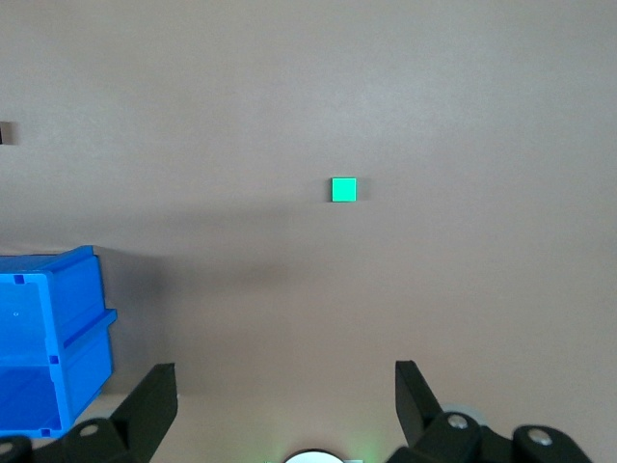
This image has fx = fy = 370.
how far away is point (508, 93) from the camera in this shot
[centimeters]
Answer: Roughly 55.3 cm.
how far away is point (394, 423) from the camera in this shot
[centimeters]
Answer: Roughly 68.0 cm.
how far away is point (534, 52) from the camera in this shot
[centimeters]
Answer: Roughly 54.0 cm.
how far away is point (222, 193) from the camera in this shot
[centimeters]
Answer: Roughly 59.9 cm.
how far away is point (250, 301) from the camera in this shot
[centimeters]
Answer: Roughly 63.7 cm.
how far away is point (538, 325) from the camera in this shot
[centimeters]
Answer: Roughly 63.1 cm.
